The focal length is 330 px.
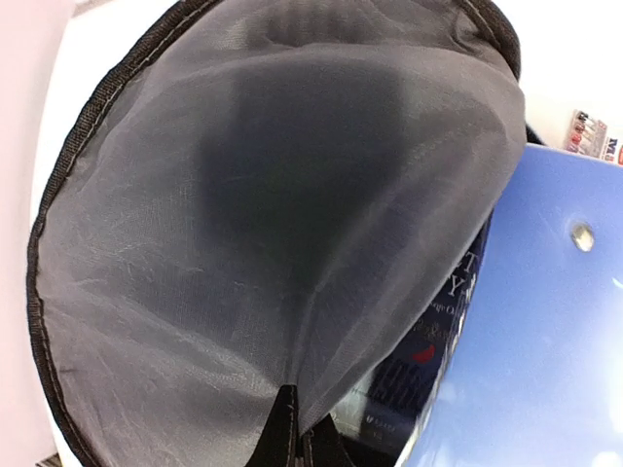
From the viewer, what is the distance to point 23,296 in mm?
343

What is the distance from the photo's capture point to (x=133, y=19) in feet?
1.046

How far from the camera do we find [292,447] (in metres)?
0.064

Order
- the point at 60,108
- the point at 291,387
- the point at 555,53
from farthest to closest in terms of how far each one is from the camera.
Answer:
1. the point at 60,108
2. the point at 555,53
3. the point at 291,387

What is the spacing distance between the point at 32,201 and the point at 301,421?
0.467 metres

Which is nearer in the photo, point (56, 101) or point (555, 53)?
point (555, 53)

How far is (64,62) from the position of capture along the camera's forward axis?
0.344 m

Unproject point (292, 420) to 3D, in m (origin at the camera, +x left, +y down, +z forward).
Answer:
(0.003, 0.047, 0.071)

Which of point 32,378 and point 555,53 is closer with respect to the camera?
point 555,53

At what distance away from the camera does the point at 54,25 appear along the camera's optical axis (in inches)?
13.36

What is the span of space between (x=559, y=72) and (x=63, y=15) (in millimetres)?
656

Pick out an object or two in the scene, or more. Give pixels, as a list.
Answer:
- pack [589,130]
- dark book [428,359]

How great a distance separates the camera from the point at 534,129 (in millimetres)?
230

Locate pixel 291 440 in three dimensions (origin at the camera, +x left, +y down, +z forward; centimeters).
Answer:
(0.3, 4.9, 6.6)

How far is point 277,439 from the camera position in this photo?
64 mm

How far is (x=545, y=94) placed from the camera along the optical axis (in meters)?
0.228

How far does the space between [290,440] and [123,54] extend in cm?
41.6

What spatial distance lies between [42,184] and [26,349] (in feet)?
0.784
